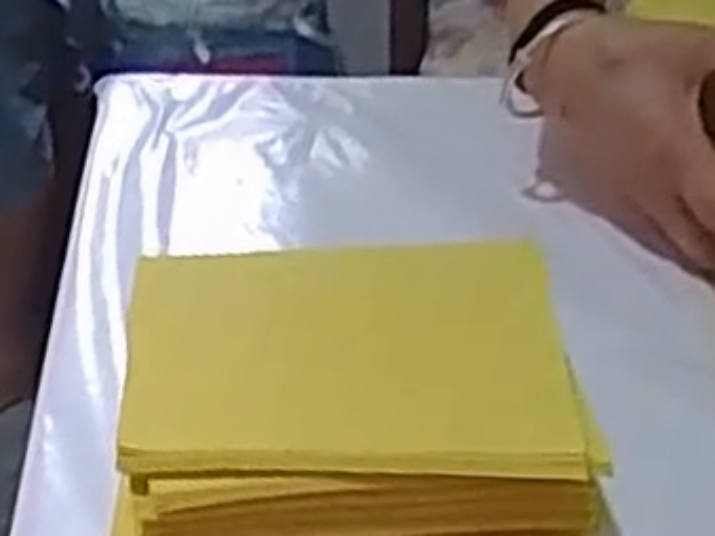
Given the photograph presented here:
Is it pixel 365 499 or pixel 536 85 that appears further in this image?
pixel 536 85

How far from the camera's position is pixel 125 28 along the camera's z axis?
190.7 cm

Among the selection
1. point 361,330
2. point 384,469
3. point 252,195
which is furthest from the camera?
point 252,195

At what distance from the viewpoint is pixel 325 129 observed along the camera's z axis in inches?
32.44

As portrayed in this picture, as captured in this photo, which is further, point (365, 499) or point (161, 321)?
point (161, 321)

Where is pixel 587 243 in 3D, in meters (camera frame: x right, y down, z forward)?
(0.117, -0.013, 0.751)

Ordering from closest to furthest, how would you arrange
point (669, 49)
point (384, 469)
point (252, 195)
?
point (384, 469) → point (669, 49) → point (252, 195)

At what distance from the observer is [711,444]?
2.022 ft

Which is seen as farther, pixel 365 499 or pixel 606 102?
pixel 606 102

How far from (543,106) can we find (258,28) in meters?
1.16

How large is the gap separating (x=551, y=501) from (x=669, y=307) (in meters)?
0.22

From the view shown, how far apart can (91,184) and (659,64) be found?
0.30 m

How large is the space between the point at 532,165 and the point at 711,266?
115 mm

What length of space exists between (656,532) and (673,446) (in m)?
0.06

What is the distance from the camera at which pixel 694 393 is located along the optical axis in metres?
0.65

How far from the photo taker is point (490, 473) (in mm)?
502

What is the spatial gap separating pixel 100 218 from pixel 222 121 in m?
0.12

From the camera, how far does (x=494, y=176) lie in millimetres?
786

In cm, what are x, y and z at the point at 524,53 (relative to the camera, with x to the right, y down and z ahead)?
(8.0, -10.4, 70.3)

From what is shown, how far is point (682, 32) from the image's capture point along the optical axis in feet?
2.29

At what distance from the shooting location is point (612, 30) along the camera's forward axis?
703mm

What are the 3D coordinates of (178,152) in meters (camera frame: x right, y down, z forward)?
(-0.101, -0.064, 0.798)

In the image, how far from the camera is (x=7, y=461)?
6.136ft
